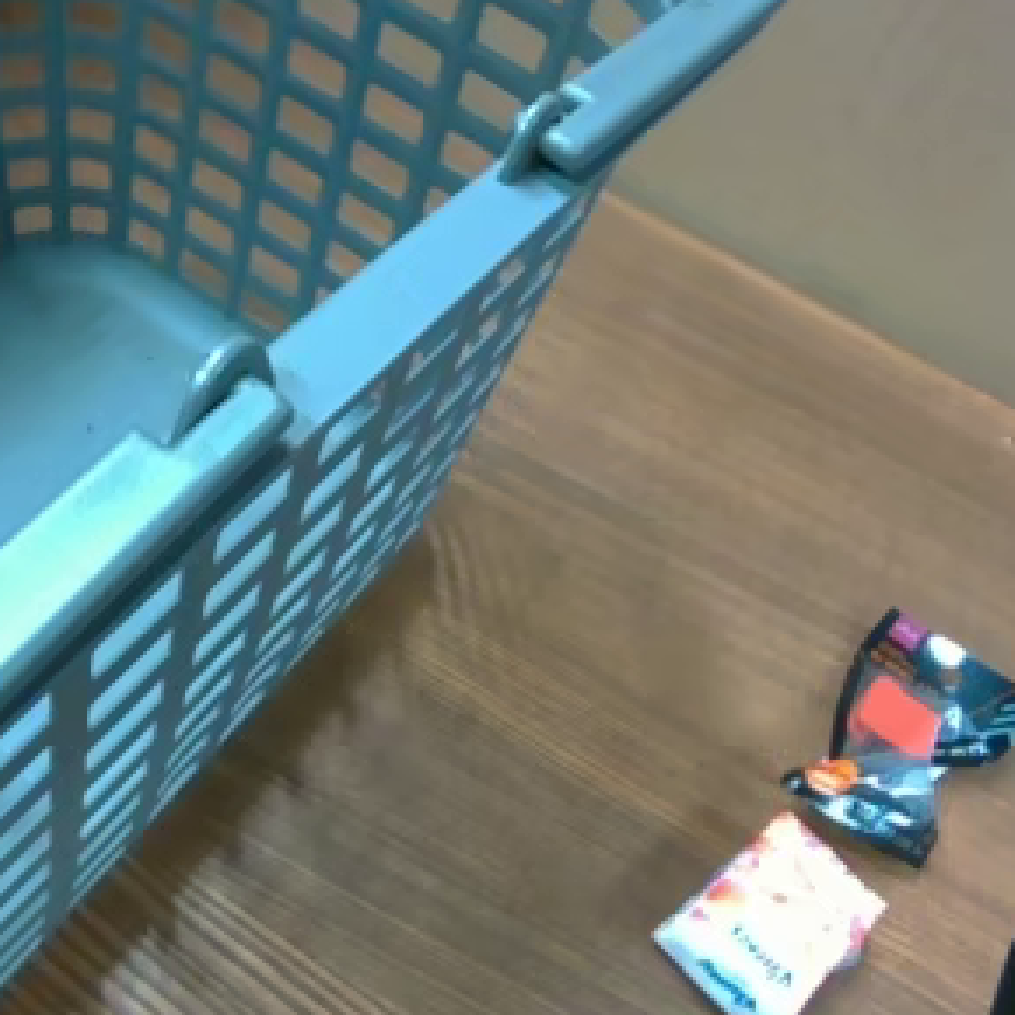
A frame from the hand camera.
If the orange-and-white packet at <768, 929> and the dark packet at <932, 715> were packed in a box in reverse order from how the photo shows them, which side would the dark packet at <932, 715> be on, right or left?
Left.
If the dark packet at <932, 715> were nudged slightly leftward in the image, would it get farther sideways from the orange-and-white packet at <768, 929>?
No.
